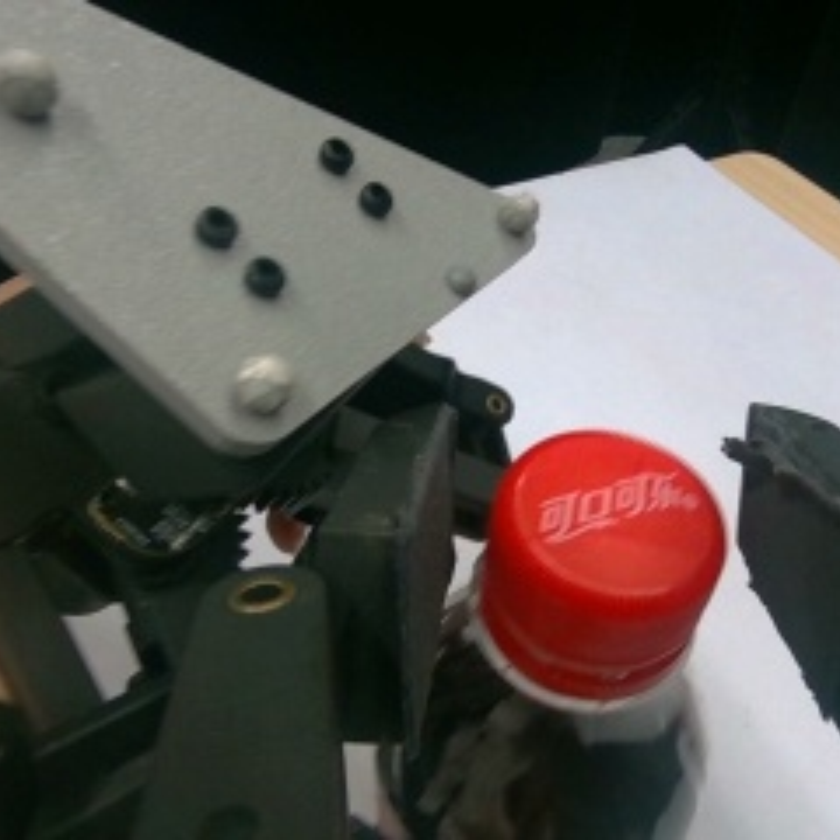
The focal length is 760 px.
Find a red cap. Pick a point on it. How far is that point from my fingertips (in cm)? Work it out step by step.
Where the fingertips would meet: pixel (590, 477), depth ≈ 11.2 cm
Red cap: pixel (607, 540), depth ≈ 8.7 cm
Forward = object depth - fingertip depth = 8.7 - 11.2 = -2.5 cm
Right of the fingertips ≈ 0.0 cm
Down from the fingertips ≈ 0.5 cm
Distance = √(forward² + right² + down²) = √((-2.5)² + 0.0² + 0.5²) = 2.5 cm
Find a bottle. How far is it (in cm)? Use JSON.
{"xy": [533, 645], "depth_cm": 8.7}
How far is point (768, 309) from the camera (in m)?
0.464
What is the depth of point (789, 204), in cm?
57.8
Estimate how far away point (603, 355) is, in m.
0.422
